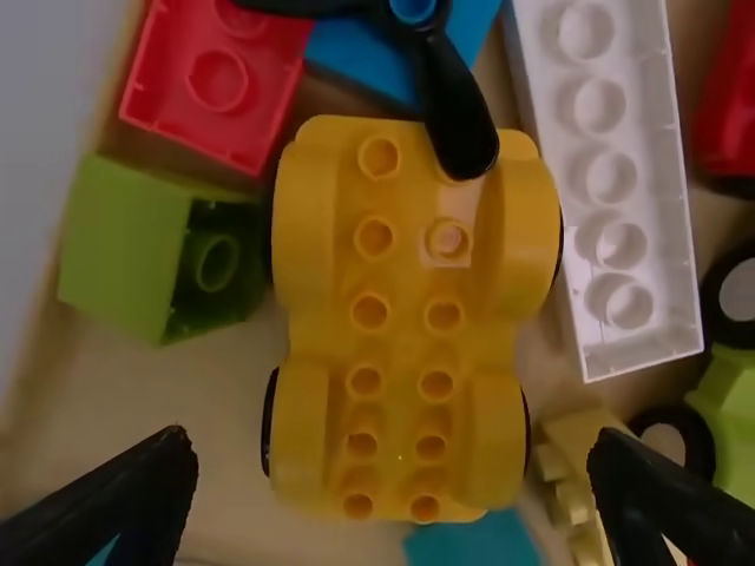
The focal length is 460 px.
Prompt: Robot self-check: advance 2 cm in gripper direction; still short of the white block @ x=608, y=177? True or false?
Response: true

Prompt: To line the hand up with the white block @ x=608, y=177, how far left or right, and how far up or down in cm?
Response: right: 5.2 cm / up: 4.8 cm

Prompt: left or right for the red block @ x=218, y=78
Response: left

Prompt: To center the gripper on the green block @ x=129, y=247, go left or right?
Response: left

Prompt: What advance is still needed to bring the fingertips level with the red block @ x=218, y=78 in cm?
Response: about 4.1 cm

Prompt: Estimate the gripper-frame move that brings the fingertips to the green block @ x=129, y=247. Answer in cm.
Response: left: 5.3 cm / up: 3.9 cm / forward: 1.6 cm

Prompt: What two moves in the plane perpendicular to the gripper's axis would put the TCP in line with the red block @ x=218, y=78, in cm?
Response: left: 3.8 cm / up: 7.0 cm

